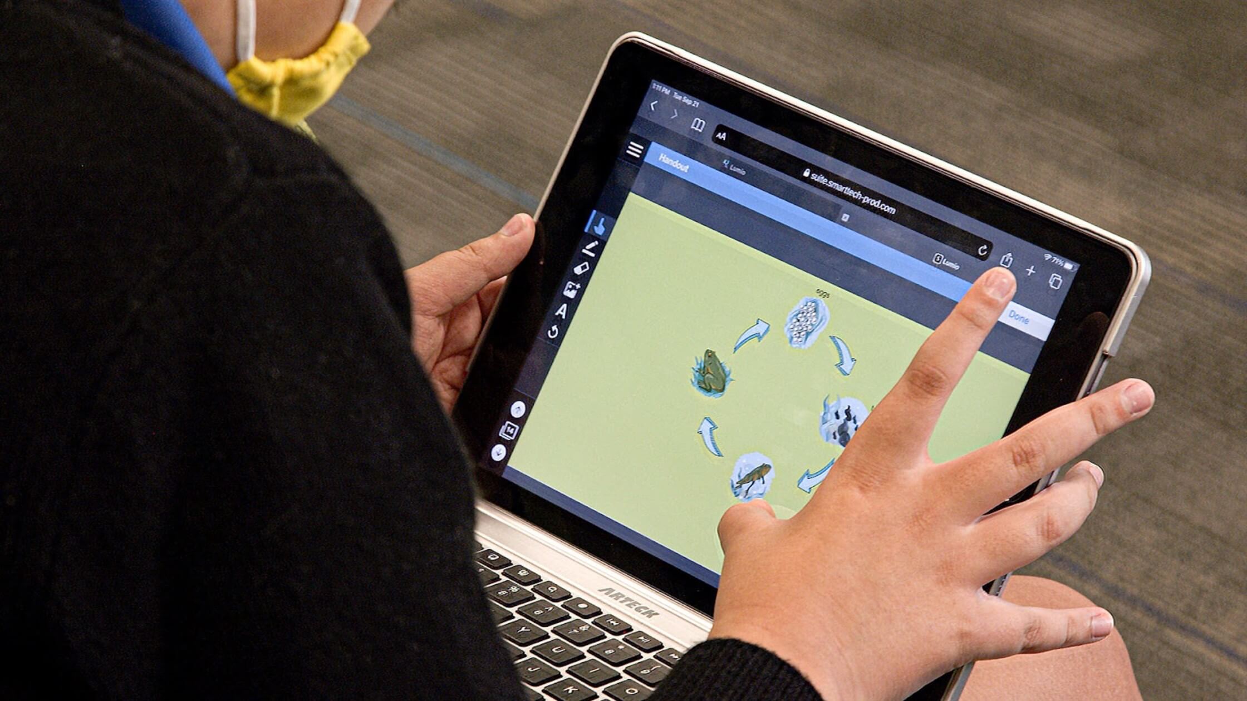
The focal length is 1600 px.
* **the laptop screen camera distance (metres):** 0.601
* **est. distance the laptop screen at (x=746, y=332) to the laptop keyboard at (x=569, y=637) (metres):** 0.131
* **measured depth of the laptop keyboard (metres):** 0.586
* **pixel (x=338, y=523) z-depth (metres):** 0.406
